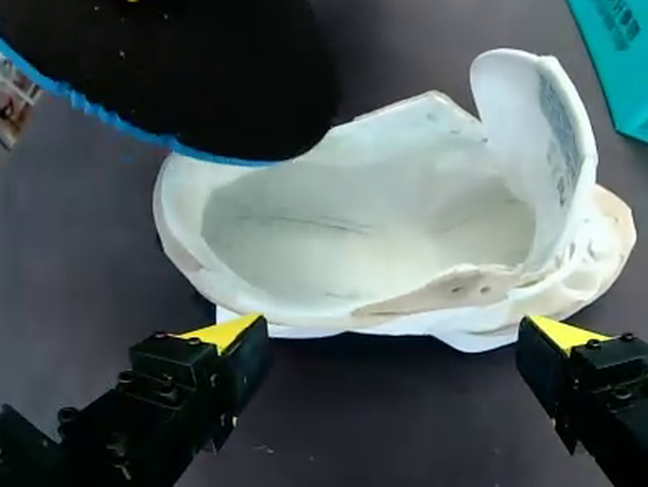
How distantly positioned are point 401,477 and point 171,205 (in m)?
0.200

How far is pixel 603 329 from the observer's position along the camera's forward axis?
20.2 centimetres

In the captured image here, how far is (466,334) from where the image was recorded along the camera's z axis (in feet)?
0.603

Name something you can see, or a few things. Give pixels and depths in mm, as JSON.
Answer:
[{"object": "shoe", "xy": [391, 226], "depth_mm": 183}, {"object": "insole", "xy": [158, 34], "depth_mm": 61}, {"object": "tongue", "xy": [539, 125], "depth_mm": 91}]

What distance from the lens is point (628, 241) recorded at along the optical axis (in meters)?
0.164

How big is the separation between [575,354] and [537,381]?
23 millimetres

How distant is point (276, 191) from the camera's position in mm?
176

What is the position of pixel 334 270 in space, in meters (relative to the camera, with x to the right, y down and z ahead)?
(0.006, 0.014, 0.187)

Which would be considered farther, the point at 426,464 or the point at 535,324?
the point at 426,464

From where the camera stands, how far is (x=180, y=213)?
0.115 metres

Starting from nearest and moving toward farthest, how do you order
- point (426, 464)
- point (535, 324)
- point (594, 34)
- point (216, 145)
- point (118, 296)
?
point (216, 145) → point (535, 324) → point (426, 464) → point (118, 296) → point (594, 34)

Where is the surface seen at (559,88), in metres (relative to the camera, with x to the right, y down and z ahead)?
(0.063, -0.041, 0.072)

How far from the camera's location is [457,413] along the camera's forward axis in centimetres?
19.5

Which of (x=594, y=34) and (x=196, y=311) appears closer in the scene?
(x=196, y=311)

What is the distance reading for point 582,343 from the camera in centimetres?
7.2

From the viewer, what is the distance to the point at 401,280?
186 millimetres

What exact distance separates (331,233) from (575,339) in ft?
0.442

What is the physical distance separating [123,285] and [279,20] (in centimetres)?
21.3
